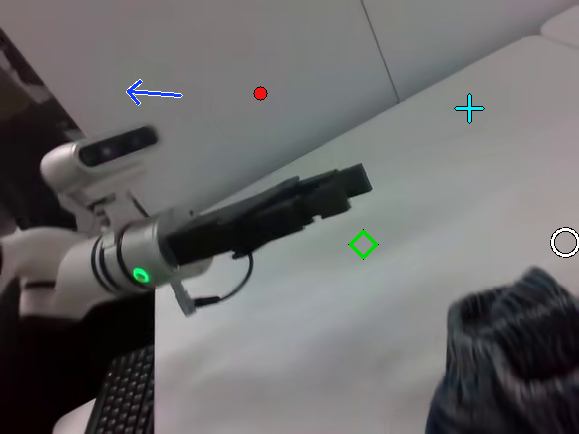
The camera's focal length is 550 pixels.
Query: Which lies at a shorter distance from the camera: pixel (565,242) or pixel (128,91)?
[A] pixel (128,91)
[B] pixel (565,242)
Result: [B]
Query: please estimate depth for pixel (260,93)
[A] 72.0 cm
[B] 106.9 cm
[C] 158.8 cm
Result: [A]
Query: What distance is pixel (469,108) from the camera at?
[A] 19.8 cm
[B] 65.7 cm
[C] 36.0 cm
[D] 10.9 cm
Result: [B]
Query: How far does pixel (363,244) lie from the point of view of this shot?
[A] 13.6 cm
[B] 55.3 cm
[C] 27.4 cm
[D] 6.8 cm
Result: [B]
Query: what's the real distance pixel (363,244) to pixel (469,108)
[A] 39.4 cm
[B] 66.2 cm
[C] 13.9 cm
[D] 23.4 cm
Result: [D]
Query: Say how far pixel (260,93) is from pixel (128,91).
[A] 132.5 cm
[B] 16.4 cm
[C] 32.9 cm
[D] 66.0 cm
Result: [B]
